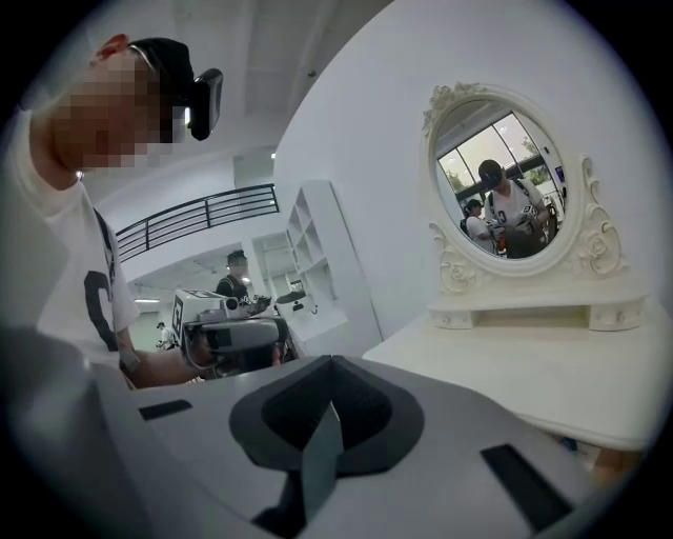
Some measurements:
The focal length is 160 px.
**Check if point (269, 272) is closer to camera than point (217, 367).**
no

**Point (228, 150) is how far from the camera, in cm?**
272.6 cm

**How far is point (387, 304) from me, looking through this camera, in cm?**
106.0 cm

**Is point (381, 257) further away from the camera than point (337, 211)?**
no

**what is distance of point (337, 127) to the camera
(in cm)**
89.8 cm

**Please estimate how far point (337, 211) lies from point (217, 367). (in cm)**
122.3 cm

